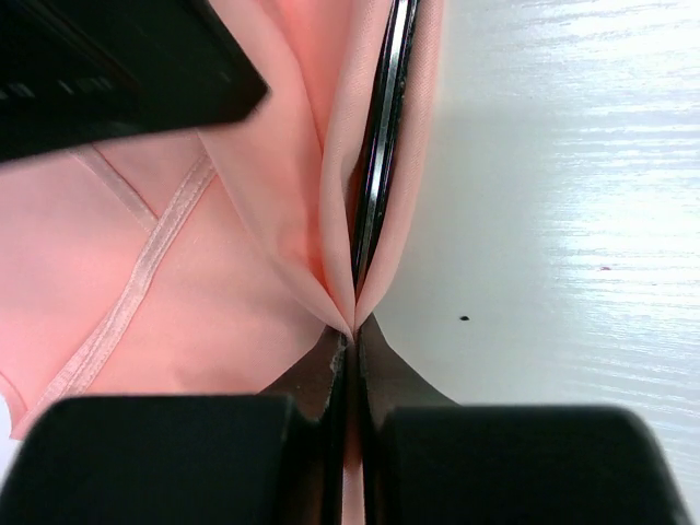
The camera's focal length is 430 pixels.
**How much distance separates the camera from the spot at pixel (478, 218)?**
13.0 cm

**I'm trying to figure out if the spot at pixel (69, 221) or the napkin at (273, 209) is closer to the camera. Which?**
The napkin at (273, 209)

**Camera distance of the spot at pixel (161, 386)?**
19.9 cm

